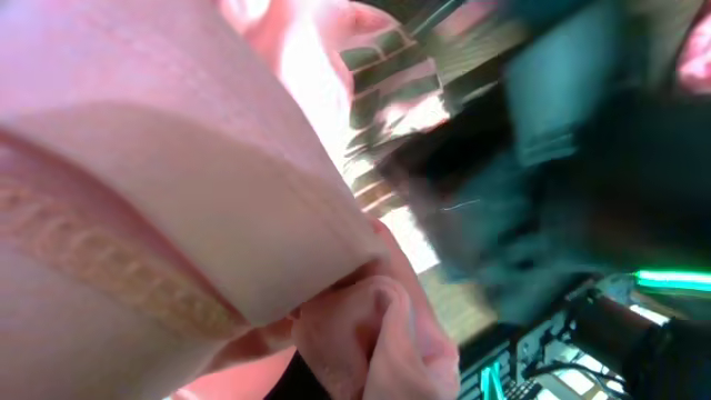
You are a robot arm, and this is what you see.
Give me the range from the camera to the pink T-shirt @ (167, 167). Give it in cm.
7.0 centimeters.
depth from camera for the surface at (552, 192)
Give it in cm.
10.8 centimeters.
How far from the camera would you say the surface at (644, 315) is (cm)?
34.6 centimeters.
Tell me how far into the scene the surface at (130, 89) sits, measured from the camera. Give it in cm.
6.8 centimeters.
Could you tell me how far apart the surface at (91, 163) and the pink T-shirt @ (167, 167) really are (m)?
0.012 meters.
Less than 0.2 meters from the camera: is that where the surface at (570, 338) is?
No.
